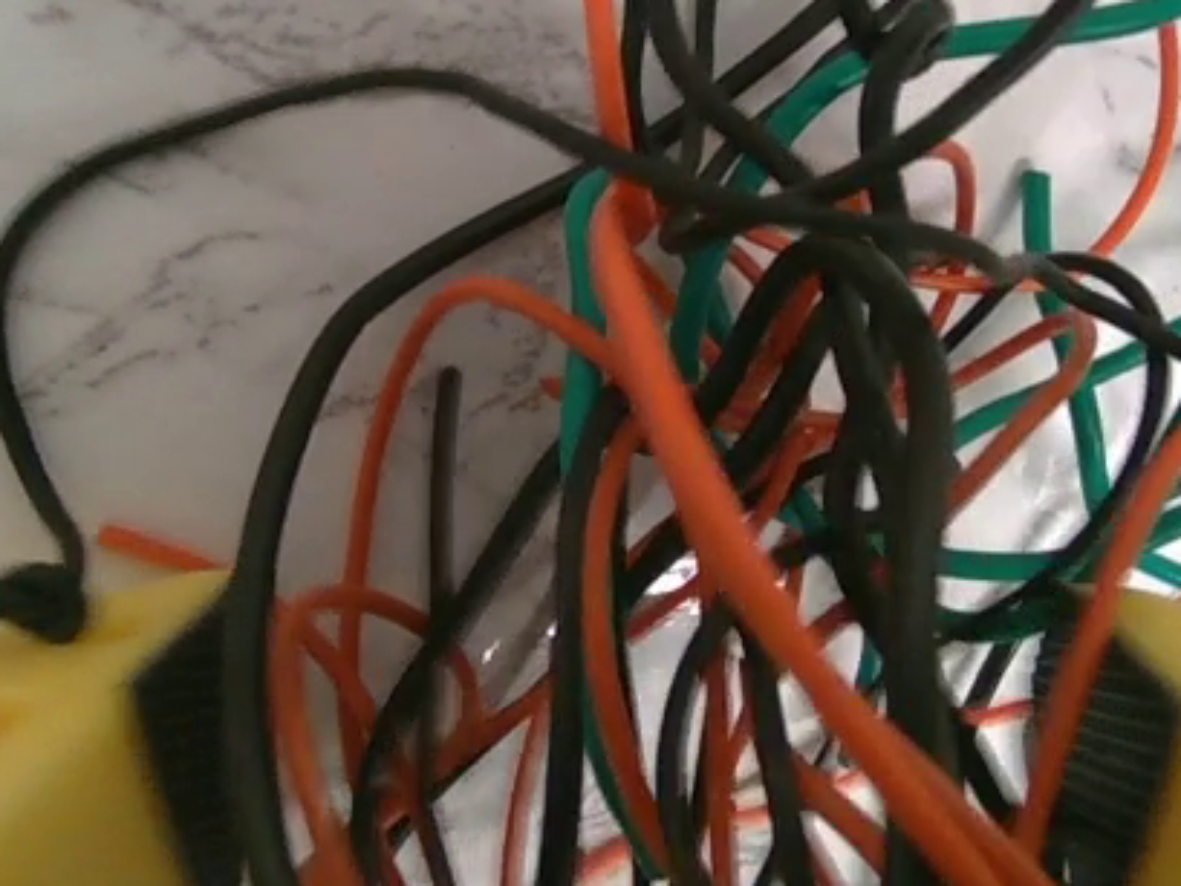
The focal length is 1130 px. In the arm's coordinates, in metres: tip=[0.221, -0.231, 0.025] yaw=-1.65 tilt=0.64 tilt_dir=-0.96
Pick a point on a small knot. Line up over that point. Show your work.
Small knot: pixel (38, 595)
Going straight down, the gripper lands at: (660, 641)
Offset right in the picture ≈ -0.047 m
Offset up in the picture ≈ 0.009 m
Picture right, in the arm's axes = (cos(yaw), sin(yaw)) = (cos(-1.65), sin(-1.65)) = (-0.079, -0.997)
Picture up, in the arm's axes = (-sin(yaw), cos(yaw)) = (0.997, -0.079)
Move = offset right · picture right + offset up · picture up = -0.047 · (-0.079, -0.997) + 0.009 · (0.997, -0.079) = (0.013, 0.046) m
Goal = tip + move = (0.221, -0.231) + (0.013, 0.046) = (0.234, -0.185) m
Distance to move = √(0.013² + 0.046²) = 0.048 m
Lined up to begin with (within 0.02 m)? 0.048 ≥ 0.02, so no
